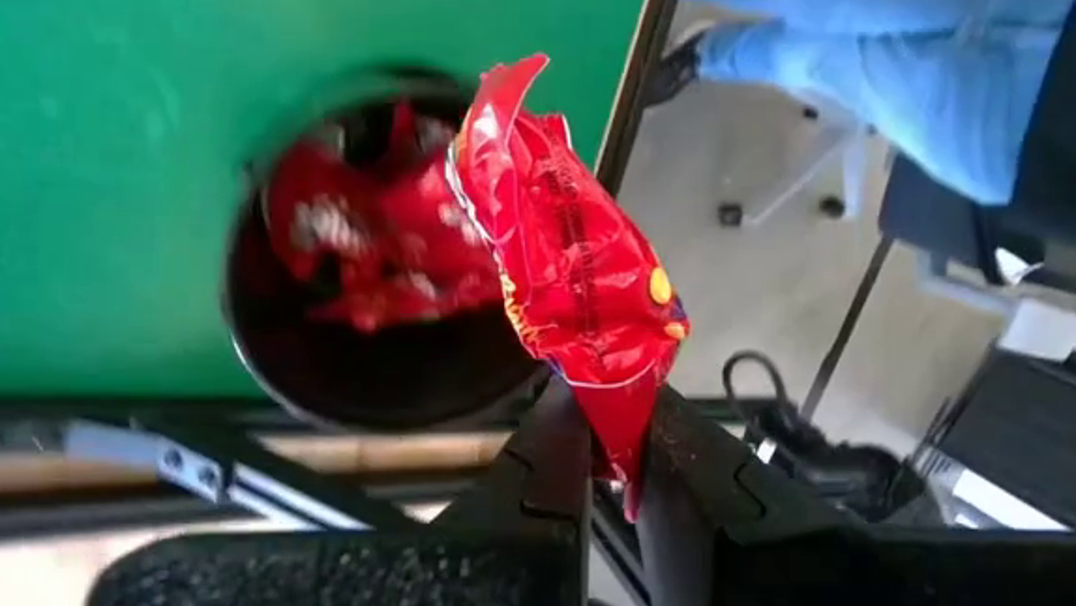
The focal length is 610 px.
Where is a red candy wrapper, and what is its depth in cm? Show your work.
Pixel: (593, 306)
Endpoints: (512, 321), (649, 246)
Span in the image = √((649 - 512)² + (321 - 246)²) = 156 px
Actual span ≈ 2.4 cm
Depth = focal length · actual span / span in the image = 610 · 2.4 / 156 = 9.4 cm
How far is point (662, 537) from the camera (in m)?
0.074
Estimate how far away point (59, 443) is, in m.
0.281
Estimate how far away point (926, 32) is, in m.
0.638
